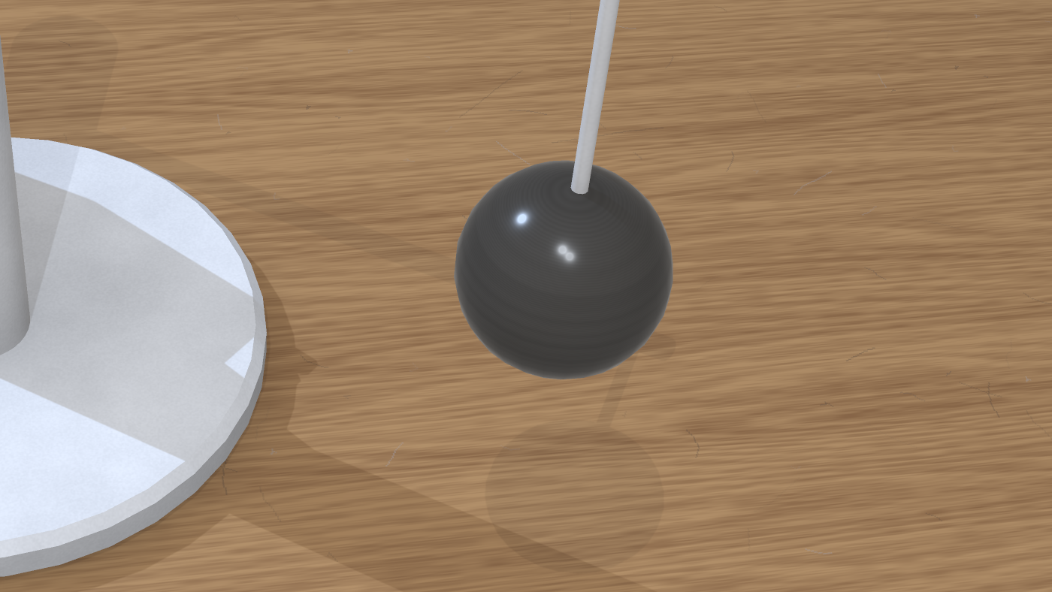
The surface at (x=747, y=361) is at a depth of 0.61 m.
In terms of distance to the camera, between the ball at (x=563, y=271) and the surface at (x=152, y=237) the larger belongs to the surface at (x=152, y=237).
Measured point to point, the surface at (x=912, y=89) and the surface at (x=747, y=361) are 0.15 m apart.
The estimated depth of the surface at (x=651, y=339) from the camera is 0.61 m.
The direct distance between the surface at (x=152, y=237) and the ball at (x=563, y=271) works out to 0.24 m.
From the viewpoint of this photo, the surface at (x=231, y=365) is 0.57 m away.
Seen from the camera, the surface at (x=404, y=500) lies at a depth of 0.56 m.
